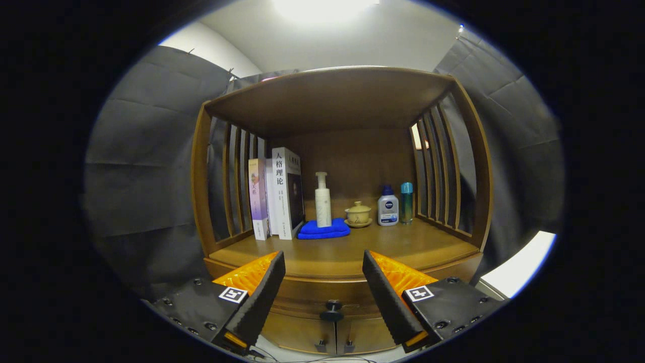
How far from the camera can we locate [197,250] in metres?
0.61

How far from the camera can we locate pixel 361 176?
0.55m

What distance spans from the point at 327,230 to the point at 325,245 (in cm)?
5.8

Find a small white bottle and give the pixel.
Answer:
[388, 206]

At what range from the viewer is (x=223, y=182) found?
343 millimetres

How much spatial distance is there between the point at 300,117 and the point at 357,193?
0.33 meters

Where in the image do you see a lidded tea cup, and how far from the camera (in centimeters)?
(358, 214), 45.2 centimeters

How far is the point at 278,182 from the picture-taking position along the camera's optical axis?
39.2 cm

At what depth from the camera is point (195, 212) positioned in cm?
24.0

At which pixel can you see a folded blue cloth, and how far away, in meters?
(324, 229), 0.403 meters

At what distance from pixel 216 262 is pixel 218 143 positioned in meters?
0.86

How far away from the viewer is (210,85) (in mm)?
763

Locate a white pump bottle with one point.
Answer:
(322, 201)

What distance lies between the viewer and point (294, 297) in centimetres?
21.7

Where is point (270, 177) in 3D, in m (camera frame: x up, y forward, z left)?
(0.032, 0.415, 0.146)

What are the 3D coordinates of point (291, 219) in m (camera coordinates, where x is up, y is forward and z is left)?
(-0.089, 0.404, 0.089)

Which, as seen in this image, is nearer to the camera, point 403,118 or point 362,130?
point 403,118

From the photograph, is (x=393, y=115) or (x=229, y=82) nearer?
(x=393, y=115)

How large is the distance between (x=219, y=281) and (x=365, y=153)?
0.56 metres

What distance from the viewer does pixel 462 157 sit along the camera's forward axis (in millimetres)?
750
